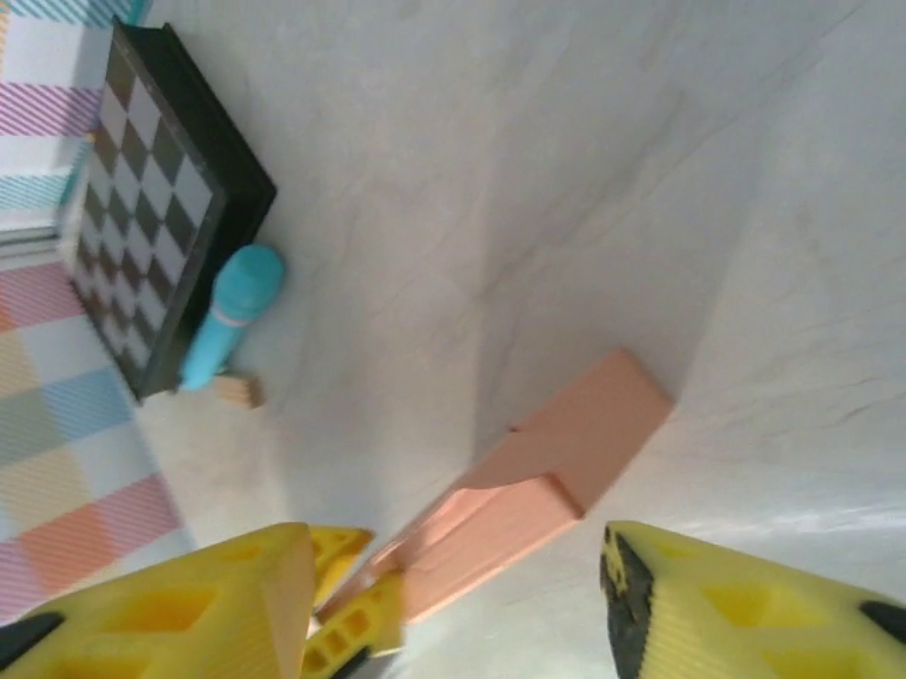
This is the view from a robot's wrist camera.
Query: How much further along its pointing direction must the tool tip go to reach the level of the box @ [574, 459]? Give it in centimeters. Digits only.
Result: 10.3
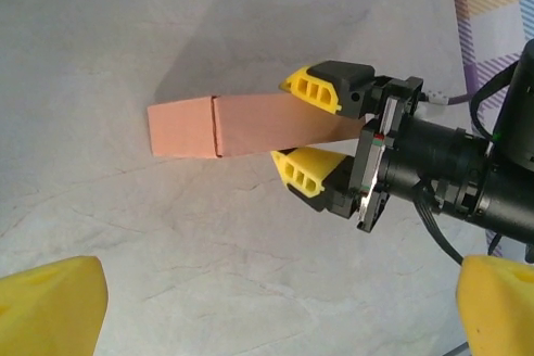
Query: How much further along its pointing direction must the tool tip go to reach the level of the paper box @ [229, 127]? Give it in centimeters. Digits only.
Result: 17.6
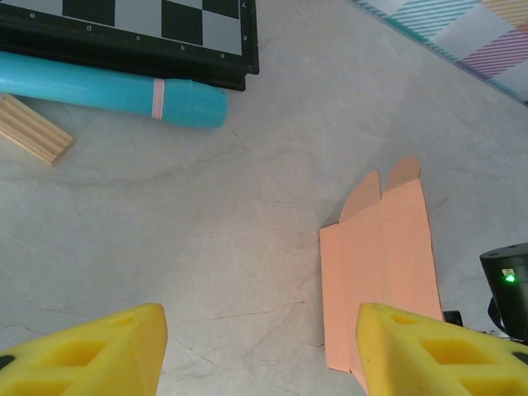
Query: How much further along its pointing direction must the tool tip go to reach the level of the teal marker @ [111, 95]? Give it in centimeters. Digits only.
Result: 22.4
